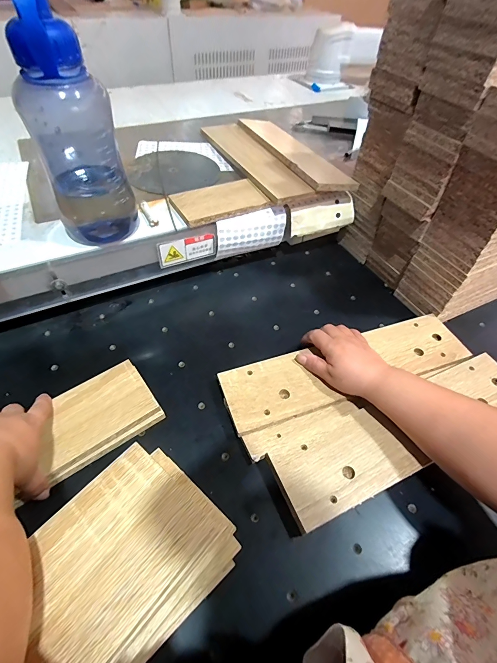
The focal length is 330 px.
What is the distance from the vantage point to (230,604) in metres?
0.316

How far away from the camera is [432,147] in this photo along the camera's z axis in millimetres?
454

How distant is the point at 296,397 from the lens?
43.6cm

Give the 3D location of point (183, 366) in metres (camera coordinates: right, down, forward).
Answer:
(-0.096, 0.053, 0.485)

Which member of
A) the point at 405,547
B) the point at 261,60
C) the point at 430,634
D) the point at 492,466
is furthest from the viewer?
the point at 261,60

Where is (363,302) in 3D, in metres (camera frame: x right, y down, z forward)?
(0.212, -0.054, 0.601)

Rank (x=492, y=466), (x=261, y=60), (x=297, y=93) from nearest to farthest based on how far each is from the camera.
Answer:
(x=492, y=466), (x=297, y=93), (x=261, y=60)

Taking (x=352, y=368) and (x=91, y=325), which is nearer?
(x=352, y=368)

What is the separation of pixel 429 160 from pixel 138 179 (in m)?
0.491

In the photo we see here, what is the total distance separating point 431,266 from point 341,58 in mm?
827

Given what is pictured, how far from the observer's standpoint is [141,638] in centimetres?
24.0

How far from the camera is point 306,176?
1.891ft

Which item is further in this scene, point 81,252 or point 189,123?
point 189,123

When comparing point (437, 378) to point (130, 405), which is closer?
point (130, 405)

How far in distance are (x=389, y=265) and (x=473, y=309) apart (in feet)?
0.550

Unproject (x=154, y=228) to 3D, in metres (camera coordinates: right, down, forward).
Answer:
(-0.149, -0.162, 0.516)

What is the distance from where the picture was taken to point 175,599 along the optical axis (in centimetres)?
25.4

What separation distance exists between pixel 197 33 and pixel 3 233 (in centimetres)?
196.1

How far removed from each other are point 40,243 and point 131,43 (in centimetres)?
176.6

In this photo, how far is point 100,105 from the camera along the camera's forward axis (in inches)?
15.19

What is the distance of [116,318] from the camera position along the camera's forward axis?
54.1 cm

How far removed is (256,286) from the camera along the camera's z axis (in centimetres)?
60.6

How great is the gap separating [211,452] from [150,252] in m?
0.321
